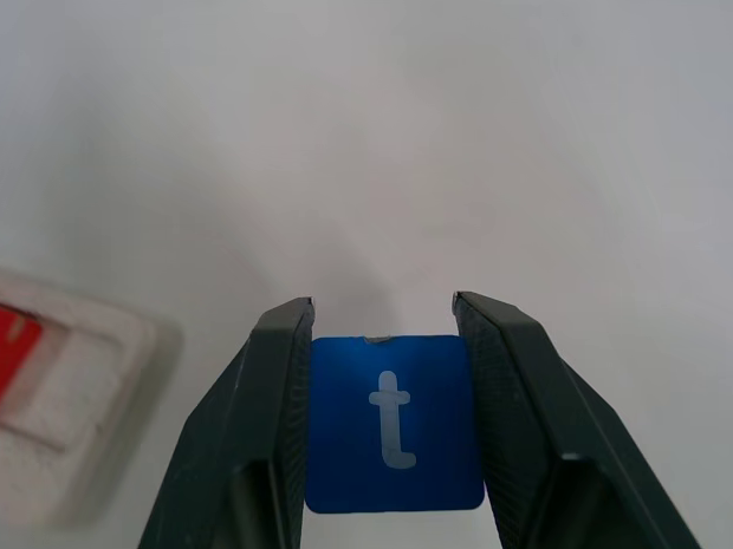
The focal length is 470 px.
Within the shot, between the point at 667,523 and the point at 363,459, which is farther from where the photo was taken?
the point at 363,459

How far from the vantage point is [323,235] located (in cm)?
16.4

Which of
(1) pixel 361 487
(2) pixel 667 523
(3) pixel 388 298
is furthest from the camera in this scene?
(3) pixel 388 298

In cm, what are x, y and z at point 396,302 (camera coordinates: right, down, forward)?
(0.9, 0.9, 14.6)

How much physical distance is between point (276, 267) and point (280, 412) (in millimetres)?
102

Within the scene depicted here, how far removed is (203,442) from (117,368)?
0.343 feet

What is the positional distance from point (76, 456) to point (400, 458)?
0.359 ft

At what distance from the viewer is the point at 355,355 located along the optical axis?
0.09 m

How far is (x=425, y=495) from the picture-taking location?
0.08 meters

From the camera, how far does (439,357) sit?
92 millimetres

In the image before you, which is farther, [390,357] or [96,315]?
[96,315]

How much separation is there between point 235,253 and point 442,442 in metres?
0.11

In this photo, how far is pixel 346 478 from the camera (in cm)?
8.1

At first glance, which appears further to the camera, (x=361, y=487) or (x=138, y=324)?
(x=138, y=324)

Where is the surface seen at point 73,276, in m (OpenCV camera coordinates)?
(-0.105, 0.001, 0.164)

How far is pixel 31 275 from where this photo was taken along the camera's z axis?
0.547ft

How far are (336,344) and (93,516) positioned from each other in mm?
96

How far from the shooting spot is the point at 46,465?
137mm

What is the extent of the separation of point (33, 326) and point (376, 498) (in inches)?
5.63

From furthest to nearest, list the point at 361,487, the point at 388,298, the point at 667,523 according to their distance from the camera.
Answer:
the point at 388,298, the point at 361,487, the point at 667,523

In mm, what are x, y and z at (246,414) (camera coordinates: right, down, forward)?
(-16, 19, 62)

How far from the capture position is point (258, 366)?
0.07 meters

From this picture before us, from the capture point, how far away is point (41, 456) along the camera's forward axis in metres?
0.14
